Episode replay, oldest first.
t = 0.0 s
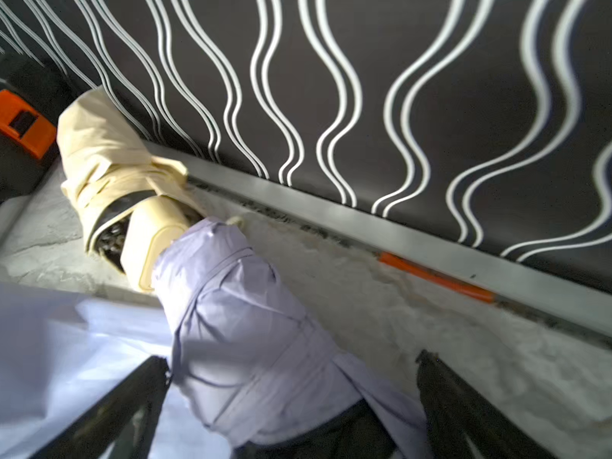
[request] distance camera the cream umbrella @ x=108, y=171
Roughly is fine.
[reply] I'd say 6 inches.
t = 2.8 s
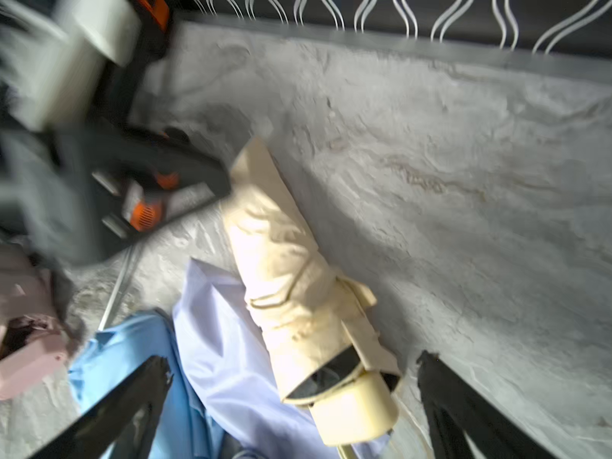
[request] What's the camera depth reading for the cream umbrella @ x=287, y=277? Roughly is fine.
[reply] Somewhere near 6 inches.
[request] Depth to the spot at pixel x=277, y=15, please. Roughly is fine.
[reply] Its depth is about 13 inches.
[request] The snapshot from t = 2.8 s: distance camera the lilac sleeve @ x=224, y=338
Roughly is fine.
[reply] I'd estimate 7 inches.
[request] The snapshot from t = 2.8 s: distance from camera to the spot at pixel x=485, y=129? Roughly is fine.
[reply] It's roughly 8 inches from the lens.
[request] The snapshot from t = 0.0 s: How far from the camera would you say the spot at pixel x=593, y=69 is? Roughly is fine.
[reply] Somewhere near 4 inches.
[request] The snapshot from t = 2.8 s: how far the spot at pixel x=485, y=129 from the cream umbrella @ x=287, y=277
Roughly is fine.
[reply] Roughly 7 inches in a straight line.
